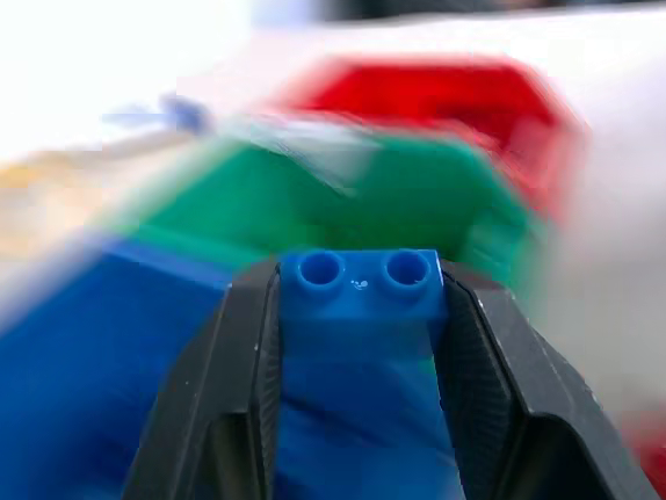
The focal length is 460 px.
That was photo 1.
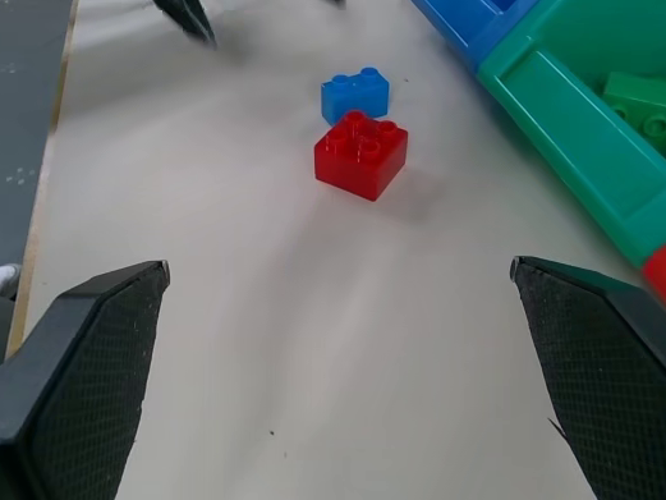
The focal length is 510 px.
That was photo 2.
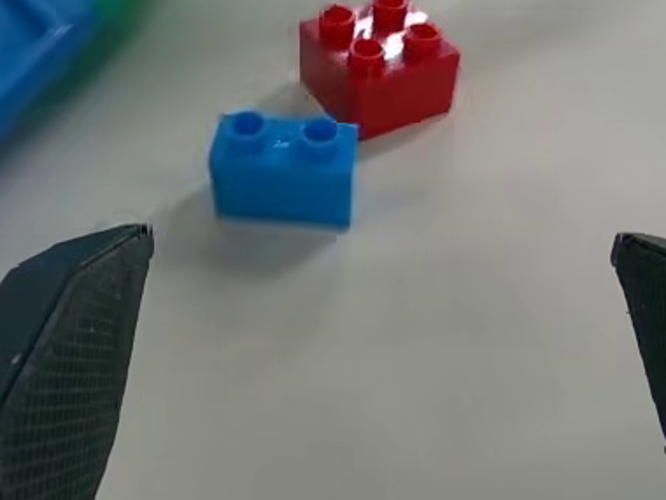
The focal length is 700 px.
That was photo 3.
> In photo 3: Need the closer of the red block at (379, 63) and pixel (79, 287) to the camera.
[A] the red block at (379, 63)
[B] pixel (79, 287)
[B] pixel (79, 287)
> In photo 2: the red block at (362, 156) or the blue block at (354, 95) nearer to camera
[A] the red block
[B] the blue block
[A] the red block
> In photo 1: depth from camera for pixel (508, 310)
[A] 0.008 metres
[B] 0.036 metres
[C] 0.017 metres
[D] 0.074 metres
[D] 0.074 metres
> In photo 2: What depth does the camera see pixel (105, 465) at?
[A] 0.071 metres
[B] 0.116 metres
[A] 0.071 metres
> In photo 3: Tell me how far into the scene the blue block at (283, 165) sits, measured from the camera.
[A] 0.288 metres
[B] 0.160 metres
[B] 0.160 metres
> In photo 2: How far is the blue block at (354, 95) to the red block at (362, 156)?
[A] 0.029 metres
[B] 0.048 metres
[B] 0.048 metres
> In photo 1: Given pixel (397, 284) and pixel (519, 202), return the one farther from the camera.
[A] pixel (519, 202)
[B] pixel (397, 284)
[A] pixel (519, 202)
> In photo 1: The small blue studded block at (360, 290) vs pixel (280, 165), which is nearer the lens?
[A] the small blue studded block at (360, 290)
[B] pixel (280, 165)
[A] the small blue studded block at (360, 290)
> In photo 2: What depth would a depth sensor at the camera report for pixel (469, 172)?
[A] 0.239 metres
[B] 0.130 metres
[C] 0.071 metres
[A] 0.239 metres
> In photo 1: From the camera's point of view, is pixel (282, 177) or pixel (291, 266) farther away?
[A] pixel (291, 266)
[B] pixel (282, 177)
[B] pixel (282, 177)
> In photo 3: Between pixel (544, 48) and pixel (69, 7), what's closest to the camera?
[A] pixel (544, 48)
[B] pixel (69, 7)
[B] pixel (69, 7)
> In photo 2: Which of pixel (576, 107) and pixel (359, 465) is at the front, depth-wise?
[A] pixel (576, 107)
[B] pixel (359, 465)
[B] pixel (359, 465)
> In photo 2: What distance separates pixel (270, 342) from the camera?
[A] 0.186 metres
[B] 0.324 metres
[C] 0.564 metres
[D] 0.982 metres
[A] 0.186 metres
